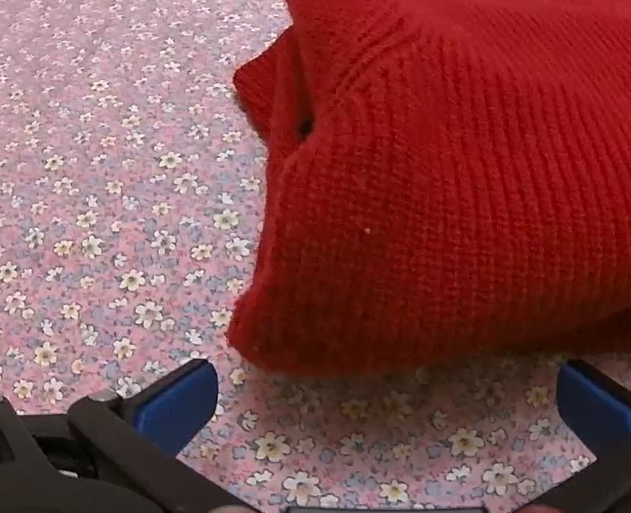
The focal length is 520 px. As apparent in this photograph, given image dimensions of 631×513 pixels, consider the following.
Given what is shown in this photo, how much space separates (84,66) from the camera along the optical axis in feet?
1.080

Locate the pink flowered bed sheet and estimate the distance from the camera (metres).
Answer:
(38, 194), 0.271 metres

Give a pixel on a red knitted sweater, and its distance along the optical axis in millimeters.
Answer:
(500, 168), 152 millimeters

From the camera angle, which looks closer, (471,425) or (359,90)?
(359,90)

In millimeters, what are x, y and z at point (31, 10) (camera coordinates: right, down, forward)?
(-266, -216, 386)

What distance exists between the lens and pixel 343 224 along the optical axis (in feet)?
0.473

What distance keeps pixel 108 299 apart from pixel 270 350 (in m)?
0.111

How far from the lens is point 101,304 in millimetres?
231

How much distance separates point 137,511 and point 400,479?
0.465 feet

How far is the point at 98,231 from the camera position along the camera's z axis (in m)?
0.252

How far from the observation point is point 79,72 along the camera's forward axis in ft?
1.071

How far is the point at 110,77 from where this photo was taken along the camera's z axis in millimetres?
319

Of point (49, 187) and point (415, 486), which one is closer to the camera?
point (415, 486)

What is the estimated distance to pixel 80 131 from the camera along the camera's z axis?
29.4cm

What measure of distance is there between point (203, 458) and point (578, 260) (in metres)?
0.153

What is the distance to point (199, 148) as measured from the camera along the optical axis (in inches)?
10.83

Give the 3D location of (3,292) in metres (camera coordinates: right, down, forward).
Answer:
(-0.165, 0.019, 0.239)

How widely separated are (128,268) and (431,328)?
15.4 cm

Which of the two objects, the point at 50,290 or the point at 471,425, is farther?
the point at 50,290
